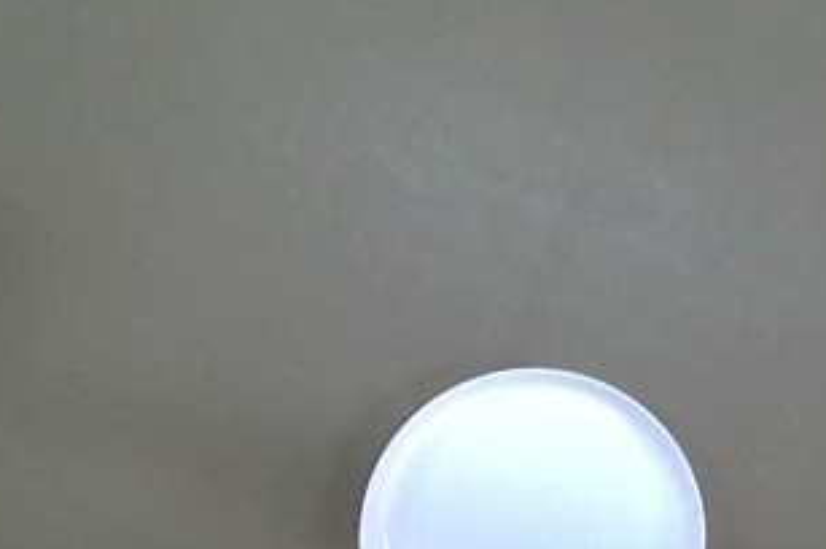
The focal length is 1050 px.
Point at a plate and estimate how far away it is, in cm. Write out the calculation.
Position in the image: (534, 509)
Edges: (361, 539), (703, 539)
Span in the image = 703 − 361 = 342 px
Actual span ≈ 18.3 cm
Distance from the camera = focal length × actual span ÷ span in the image = 1050 × 18.3 ÷ 342 = 56.2 cm
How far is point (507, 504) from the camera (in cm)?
56.6
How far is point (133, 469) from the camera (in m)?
0.570
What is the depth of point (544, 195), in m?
0.560
